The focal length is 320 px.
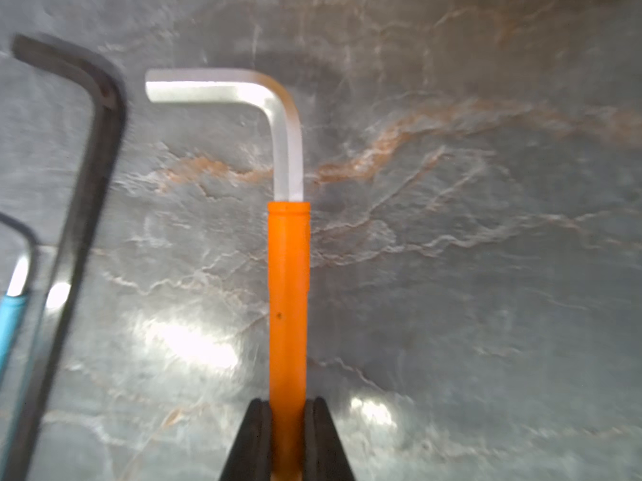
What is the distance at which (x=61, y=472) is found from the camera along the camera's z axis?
0.373ft

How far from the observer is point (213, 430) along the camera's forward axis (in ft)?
0.378

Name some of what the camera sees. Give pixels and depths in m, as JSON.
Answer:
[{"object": "orange-sleeved hex key", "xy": [287, 282], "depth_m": 0.080}]

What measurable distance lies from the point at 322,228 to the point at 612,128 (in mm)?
95

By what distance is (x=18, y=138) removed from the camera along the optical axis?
0.102 metres

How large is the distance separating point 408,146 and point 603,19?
0.220 ft

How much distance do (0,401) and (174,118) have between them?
12.4cm

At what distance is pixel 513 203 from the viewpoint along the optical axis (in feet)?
0.375

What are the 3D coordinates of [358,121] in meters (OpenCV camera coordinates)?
(0.012, -0.037, 0.109)

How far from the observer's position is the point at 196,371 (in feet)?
0.371

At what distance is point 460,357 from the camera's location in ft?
0.387

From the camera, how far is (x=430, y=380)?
0.118 meters

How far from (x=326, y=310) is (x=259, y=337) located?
2.5 cm

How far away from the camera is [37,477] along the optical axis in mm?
113

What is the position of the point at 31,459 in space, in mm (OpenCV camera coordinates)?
(-114, 81, 112)
